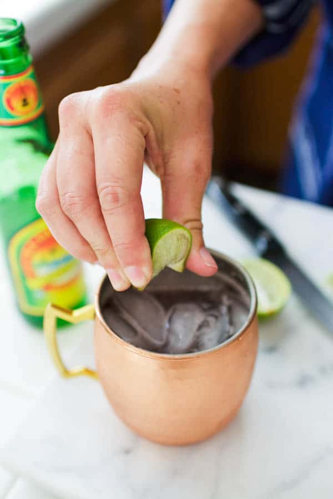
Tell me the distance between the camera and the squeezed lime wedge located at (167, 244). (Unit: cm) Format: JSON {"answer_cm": 48.2}
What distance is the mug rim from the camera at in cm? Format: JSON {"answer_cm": 46.7}
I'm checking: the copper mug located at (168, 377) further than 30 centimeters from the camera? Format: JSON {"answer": true}
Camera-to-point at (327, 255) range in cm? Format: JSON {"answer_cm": 66.6}
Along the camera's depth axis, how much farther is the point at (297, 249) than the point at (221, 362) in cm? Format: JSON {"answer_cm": 20.0}
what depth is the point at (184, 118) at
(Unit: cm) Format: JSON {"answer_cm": 53.3}
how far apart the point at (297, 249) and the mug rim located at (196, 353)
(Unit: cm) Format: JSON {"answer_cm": 23.1}
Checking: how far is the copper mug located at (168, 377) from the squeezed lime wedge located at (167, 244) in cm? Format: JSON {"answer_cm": 7.1}
